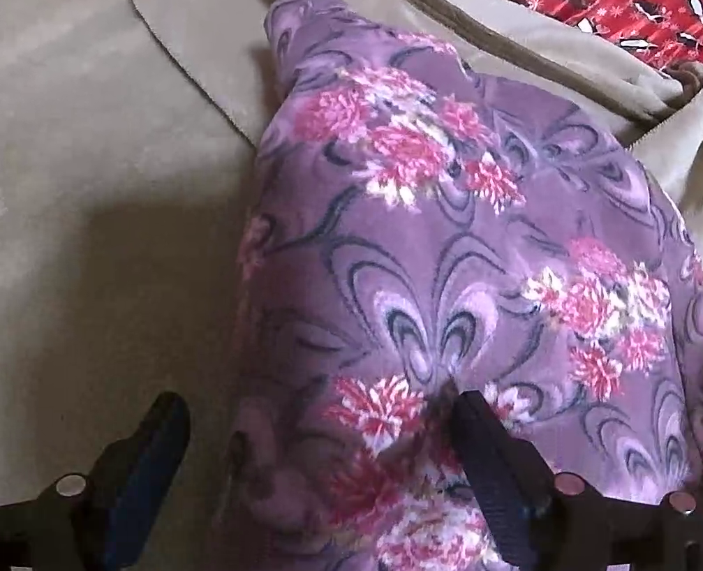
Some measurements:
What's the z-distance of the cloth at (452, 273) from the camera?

About 10.7 centimetres

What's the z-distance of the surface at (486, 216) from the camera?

About 11.5 centimetres

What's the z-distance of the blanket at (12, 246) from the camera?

About 12.0 centimetres

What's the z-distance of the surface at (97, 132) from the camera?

About 14.7 centimetres

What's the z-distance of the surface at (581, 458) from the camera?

About 9.9 centimetres

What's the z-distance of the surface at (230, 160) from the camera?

About 15.6 centimetres

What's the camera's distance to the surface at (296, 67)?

About 12.3 centimetres

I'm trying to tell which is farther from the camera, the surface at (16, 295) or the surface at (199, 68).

The surface at (199, 68)

